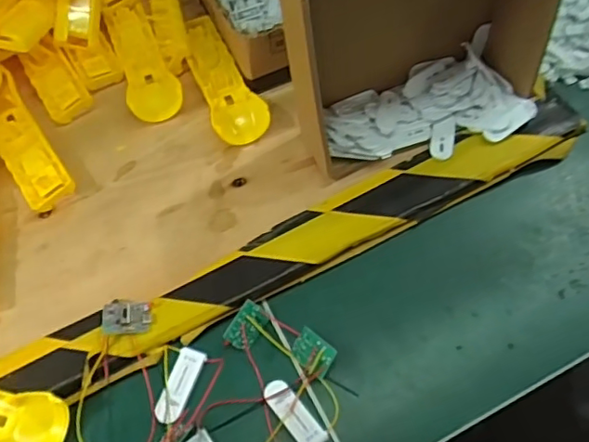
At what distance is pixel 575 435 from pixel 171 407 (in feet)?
3.268

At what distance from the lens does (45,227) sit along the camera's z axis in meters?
0.506

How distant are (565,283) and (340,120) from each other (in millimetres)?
232

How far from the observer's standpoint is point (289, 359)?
0.449 metres

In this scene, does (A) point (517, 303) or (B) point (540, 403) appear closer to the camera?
(A) point (517, 303)

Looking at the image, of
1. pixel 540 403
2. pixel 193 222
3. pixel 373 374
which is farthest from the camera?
pixel 540 403

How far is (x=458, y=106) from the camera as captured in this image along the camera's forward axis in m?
0.514

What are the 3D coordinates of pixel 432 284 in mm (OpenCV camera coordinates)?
(114, 53, 473)

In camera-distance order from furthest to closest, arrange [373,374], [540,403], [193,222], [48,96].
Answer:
[540,403] → [48,96] → [193,222] → [373,374]

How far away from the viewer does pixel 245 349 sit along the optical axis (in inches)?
17.77

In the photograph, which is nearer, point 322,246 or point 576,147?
point 322,246

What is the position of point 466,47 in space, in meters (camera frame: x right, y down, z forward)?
(0.155, -0.156, 0.514)

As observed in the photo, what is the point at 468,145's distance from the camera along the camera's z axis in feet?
1.680

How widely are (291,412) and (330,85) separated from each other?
0.905 ft

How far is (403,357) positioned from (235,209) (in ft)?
0.617

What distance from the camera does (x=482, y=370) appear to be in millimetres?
441

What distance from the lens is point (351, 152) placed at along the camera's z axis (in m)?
0.502

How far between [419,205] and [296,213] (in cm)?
10.5

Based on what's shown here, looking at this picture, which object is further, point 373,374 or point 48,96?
point 48,96

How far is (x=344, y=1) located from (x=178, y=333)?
0.292m

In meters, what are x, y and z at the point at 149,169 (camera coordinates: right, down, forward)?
(-0.134, -0.047, 0.525)

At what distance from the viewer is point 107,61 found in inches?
22.77

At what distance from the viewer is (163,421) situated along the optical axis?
0.428 meters
